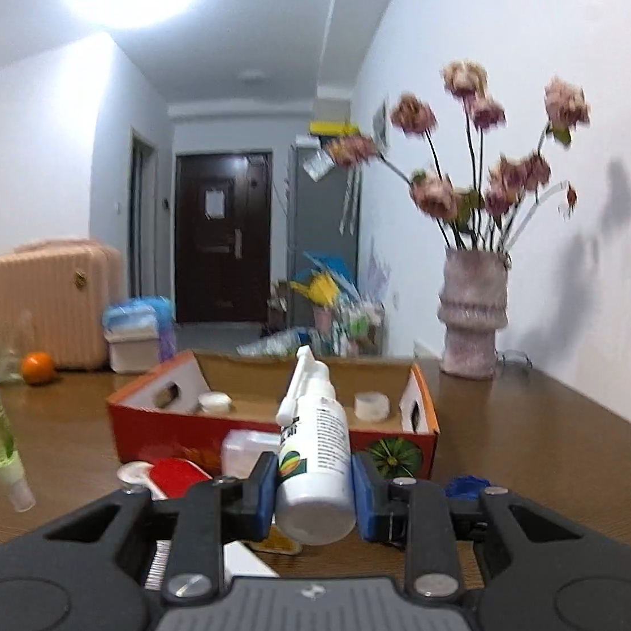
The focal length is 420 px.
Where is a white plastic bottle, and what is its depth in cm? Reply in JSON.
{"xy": [314, 497], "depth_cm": 11.7}
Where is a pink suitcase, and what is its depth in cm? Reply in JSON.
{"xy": [63, 282], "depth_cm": 66.6}
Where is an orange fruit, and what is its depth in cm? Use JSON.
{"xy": [38, 369], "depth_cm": 62.9}
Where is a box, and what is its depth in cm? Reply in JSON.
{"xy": [148, 433], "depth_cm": 39.9}
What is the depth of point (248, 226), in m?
4.83
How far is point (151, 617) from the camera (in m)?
0.05
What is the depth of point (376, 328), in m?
2.30
